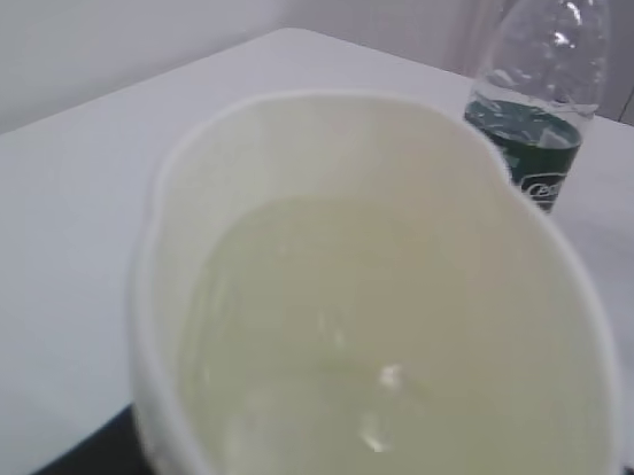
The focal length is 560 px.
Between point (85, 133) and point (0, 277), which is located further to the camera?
point (85, 133)

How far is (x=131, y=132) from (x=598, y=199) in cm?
32.5

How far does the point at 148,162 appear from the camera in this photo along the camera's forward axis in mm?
353

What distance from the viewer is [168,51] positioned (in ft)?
1.558

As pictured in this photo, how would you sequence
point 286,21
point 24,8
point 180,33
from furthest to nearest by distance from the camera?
point 286,21 → point 180,33 → point 24,8

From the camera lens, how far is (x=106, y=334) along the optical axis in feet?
0.776

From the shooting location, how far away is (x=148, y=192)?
32.5cm

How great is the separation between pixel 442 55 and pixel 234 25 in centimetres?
73.8

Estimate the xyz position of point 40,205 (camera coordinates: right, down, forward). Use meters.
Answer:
(-0.146, -0.017, 0.302)

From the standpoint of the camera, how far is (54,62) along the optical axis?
383 millimetres

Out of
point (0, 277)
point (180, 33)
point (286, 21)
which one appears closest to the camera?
point (0, 277)

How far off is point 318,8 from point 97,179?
1.417ft

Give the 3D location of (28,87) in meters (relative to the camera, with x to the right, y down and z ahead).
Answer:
(-0.189, -0.098, 0.374)

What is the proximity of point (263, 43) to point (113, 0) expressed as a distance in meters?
0.188

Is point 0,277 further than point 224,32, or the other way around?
point 224,32

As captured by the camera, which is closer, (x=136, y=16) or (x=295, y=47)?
(x=136, y=16)

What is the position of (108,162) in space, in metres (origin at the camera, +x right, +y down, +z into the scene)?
(-0.127, -0.046, 0.346)

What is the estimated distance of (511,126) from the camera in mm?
280

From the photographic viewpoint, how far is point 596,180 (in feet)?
1.377

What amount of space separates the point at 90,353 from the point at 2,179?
144mm

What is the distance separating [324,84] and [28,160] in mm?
254

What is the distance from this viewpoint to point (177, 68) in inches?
19.35

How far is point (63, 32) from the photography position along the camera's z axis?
14.92 inches
